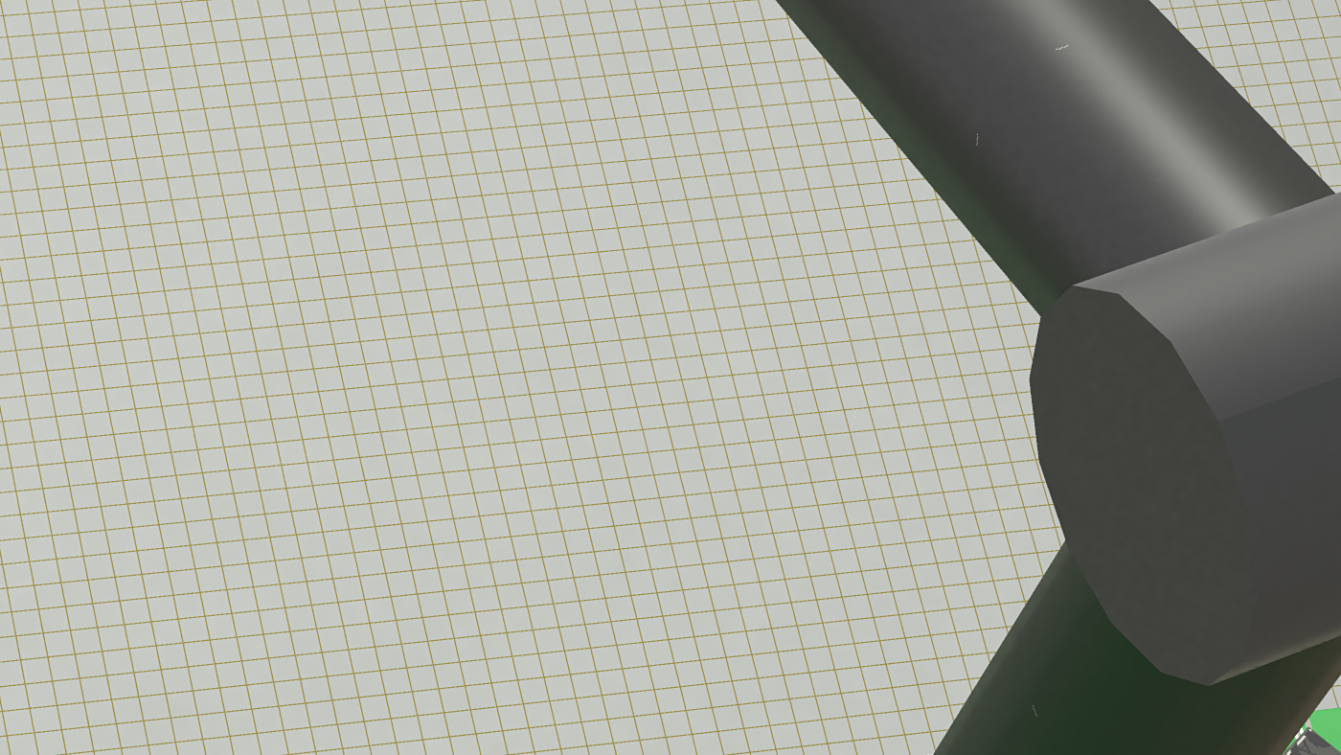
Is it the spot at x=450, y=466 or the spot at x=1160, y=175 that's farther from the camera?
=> The spot at x=450, y=466
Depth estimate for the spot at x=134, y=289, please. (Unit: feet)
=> About 8.8 feet
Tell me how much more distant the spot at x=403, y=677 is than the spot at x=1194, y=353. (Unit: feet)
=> About 5.8 feet
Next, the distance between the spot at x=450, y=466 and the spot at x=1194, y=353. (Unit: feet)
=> About 6.0 feet
